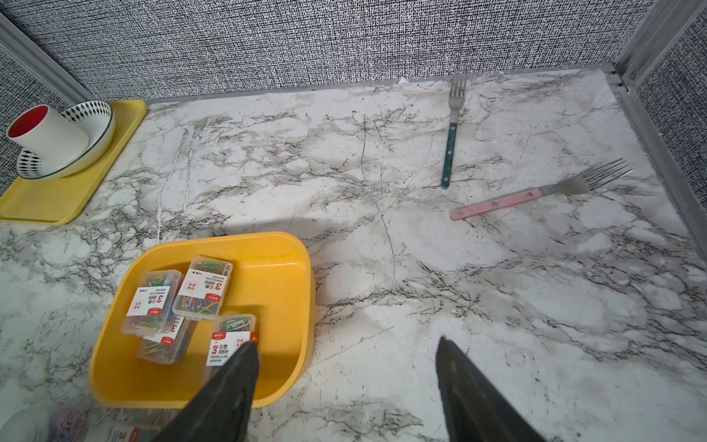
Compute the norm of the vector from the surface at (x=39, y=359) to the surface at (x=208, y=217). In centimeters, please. 28.1
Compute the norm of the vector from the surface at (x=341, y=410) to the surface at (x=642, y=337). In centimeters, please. 31.8
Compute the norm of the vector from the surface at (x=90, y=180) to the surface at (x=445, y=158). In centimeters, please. 68.1
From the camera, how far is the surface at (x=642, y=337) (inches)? 10.9
